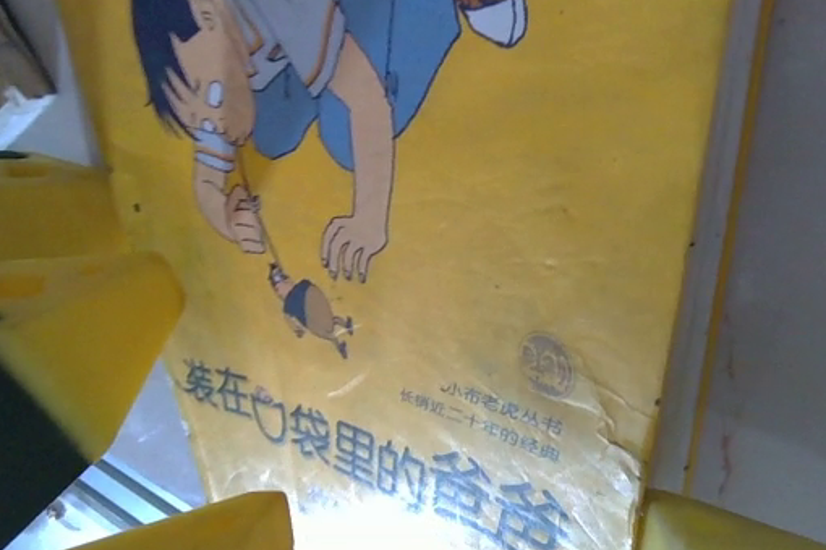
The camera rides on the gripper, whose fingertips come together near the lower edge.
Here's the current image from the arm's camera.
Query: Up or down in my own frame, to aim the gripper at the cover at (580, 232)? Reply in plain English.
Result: To aim directly at the cover at (580, 232), the end effector must shift, in its own frame, up.
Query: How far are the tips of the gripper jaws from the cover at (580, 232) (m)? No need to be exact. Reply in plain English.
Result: Right now, the cover at (580, 232) is 0.05 metres from the gripper tips.
